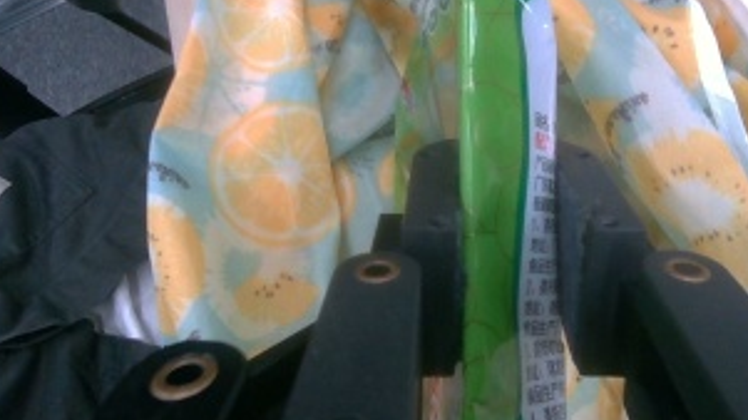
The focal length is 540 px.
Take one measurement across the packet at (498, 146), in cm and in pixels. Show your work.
Actual size ≈ 1.6 cm
Edge pixels: (461, 148), (556, 145)
Size in pixels = sqrt((556 - 461)^2 + (148 - 145)^2) = 95 px
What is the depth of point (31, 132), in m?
0.37
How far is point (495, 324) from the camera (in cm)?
8.1
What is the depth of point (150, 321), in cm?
30.1
